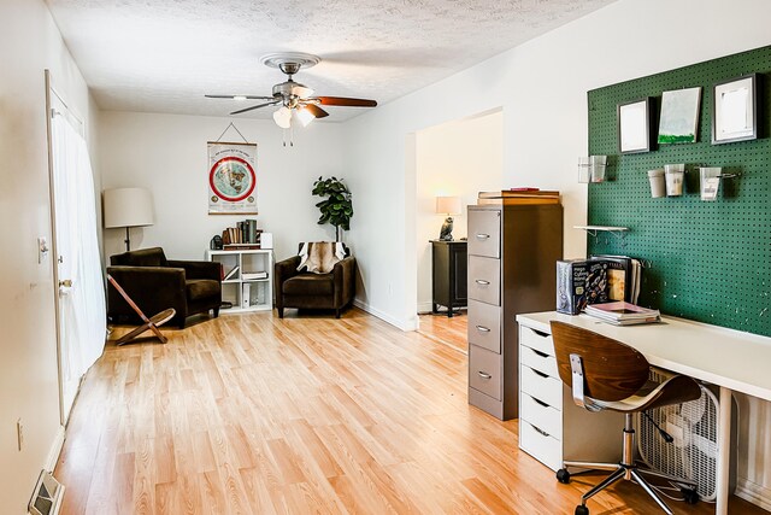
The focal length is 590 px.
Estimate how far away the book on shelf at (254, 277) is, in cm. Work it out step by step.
Edges: (241, 277), (268, 275)
Actual span ≈ 34.7 cm
Span in the image = √((268 - 241)² + (277 - 275)²) = 27 px
Distance = focal length · actual span / span in the image = 590 · 34.7 / 27 = 758.3 cm
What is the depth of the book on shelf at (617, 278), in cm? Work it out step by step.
Edges: (590, 260), (640, 260)
Actual span ≈ 26.2 cm
Span in the image = 640 - 590 = 50 px
Distance = focal length · actual span / span in the image = 590 · 26.2 / 50 = 309.2 cm
